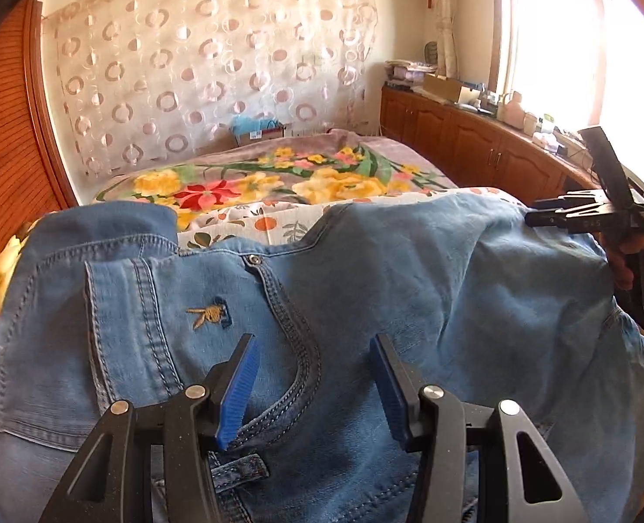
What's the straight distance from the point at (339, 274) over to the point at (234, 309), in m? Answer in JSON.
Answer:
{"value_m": 0.064}
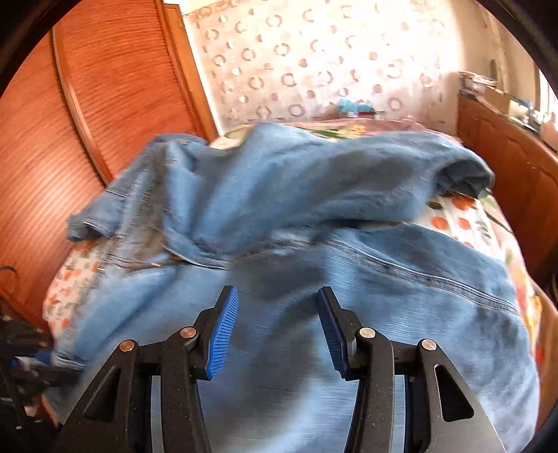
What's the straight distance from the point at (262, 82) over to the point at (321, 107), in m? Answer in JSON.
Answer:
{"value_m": 0.590}
